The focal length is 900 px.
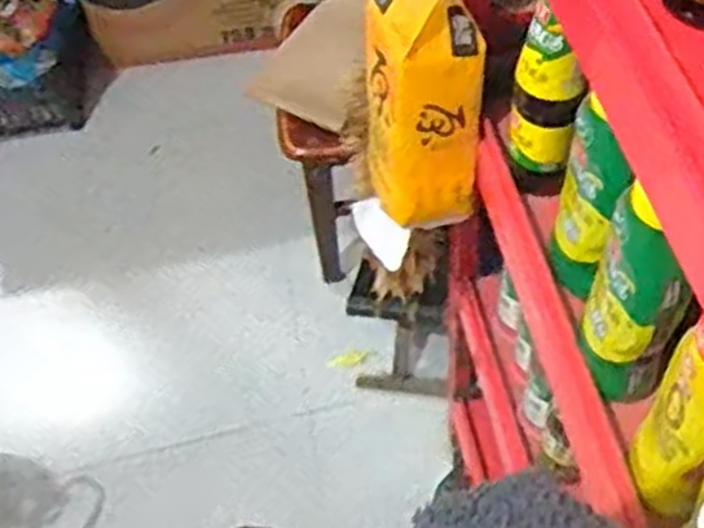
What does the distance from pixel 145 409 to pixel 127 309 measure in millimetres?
232

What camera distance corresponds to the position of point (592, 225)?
739 millimetres

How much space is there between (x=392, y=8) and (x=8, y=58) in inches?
61.94

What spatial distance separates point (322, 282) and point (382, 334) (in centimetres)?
19.5

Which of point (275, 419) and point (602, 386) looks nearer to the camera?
point (602, 386)

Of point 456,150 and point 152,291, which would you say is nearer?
point 456,150

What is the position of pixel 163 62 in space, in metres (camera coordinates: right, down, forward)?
(-0.461, -0.509, 2.296)

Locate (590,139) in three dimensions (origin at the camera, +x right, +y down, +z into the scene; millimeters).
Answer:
(190, -98, 686)

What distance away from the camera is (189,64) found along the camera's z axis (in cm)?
232.6

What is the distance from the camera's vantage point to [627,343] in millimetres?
684

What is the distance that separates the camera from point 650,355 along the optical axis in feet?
2.327

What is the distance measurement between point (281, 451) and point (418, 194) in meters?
1.007

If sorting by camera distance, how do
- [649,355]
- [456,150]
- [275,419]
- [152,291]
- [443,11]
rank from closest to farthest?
[649,355] → [443,11] → [456,150] → [275,419] → [152,291]

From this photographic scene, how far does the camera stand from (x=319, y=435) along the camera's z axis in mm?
1846

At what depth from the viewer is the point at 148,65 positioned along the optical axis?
90.95 inches

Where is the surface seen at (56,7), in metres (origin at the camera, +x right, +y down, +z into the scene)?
(-0.695, -0.621, 2.216)

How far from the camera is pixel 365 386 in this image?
1837mm

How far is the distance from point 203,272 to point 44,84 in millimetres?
601

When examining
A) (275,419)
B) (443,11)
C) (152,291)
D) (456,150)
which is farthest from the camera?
(152,291)

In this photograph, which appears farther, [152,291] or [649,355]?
[152,291]

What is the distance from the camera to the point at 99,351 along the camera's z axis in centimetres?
203.1

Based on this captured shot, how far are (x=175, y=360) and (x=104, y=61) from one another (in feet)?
2.594

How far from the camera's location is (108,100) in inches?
90.70
